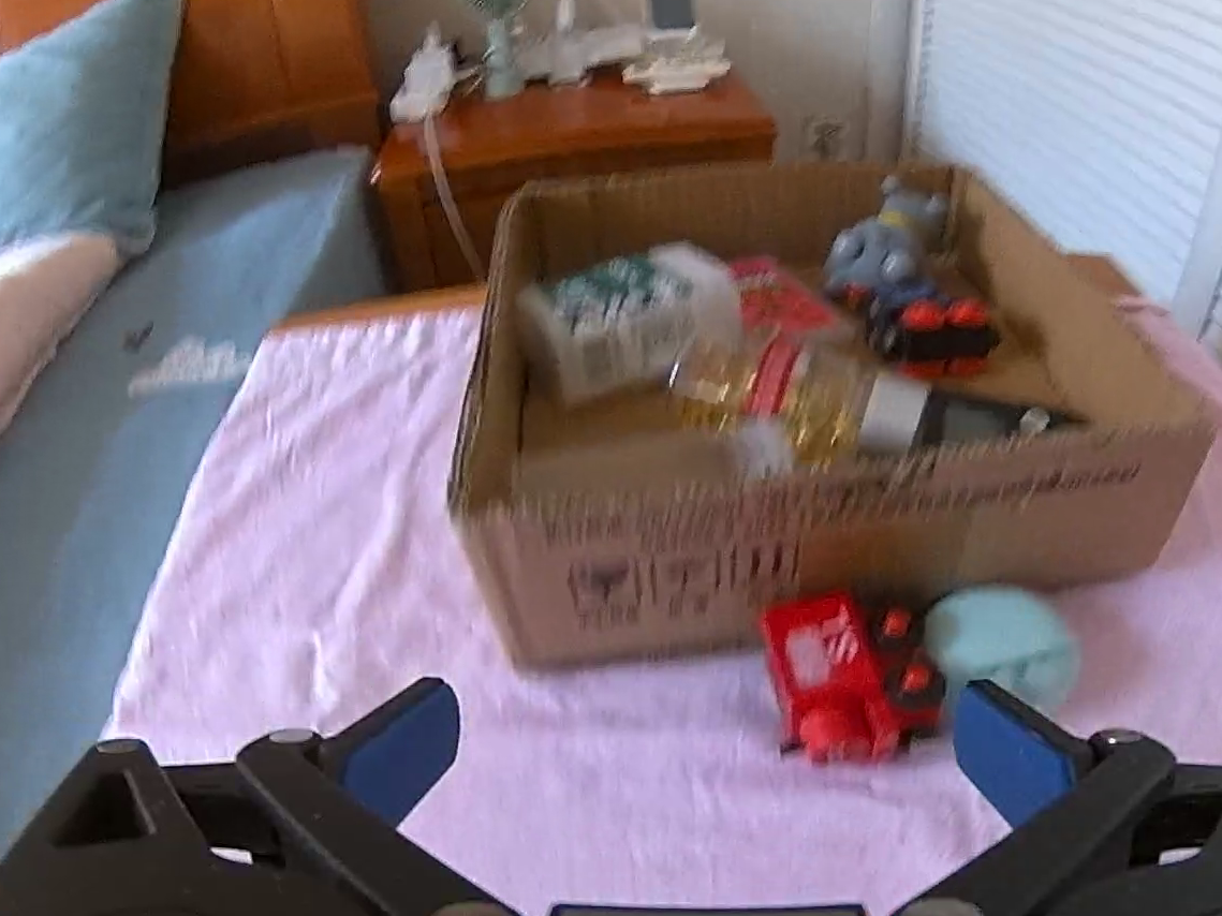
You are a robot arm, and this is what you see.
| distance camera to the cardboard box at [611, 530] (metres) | 0.220 |
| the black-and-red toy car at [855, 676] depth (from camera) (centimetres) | 23.1 |
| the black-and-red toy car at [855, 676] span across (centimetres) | 4.8 |
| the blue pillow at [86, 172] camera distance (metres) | 0.663 |
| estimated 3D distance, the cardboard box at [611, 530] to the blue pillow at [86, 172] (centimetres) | 91.2 |
